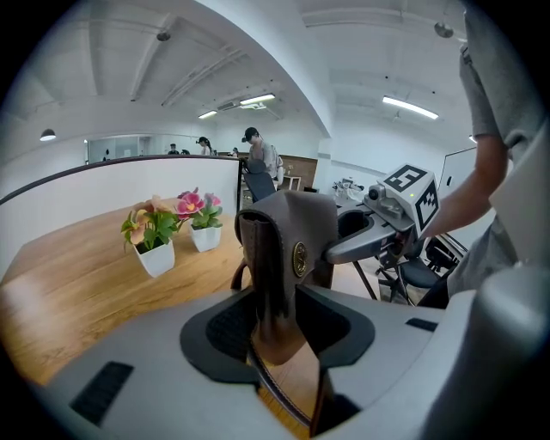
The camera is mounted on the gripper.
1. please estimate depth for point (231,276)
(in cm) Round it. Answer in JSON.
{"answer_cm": 26}
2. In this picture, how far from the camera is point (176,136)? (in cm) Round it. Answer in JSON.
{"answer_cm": 435}
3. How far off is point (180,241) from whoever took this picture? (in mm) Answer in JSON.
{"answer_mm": 324}
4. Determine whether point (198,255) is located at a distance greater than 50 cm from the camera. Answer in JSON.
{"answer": false}
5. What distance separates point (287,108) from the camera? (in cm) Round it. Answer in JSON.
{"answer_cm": 379}
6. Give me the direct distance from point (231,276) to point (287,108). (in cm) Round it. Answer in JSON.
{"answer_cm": 545}
